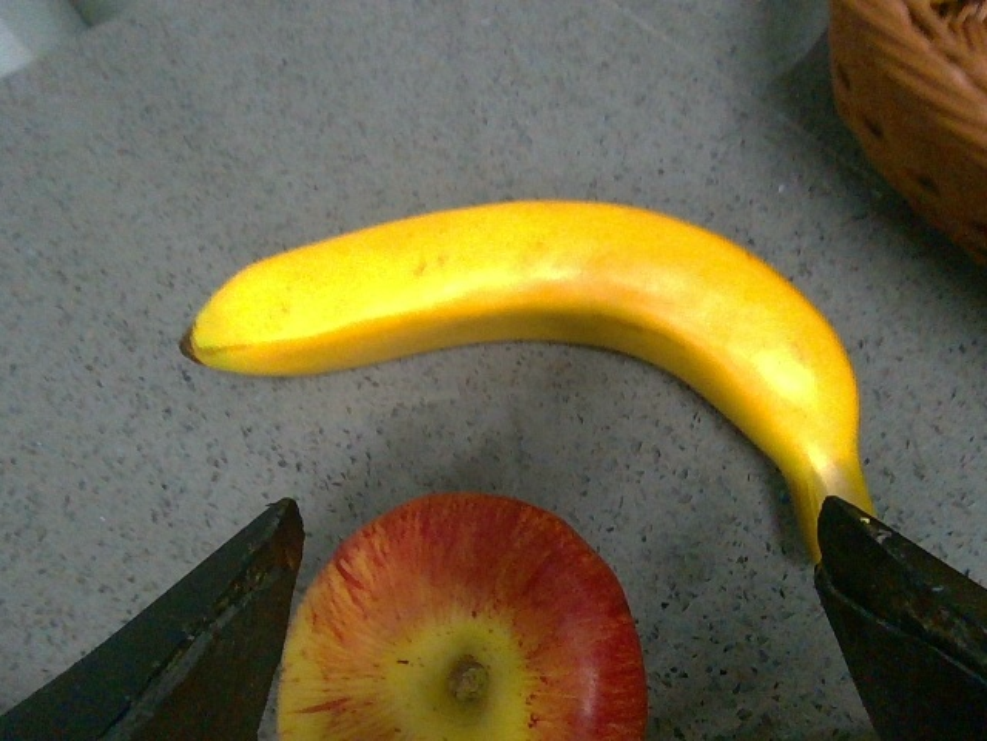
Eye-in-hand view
vertical offset of the banana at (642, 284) from the tool axis in the gripper frame? (in inches) -> Up 0.5 in.
Which one is the hand closer to, the apple or the brown woven wicker basket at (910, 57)? -> The apple.
Is the banana left or right of the robot hand? -> Right.
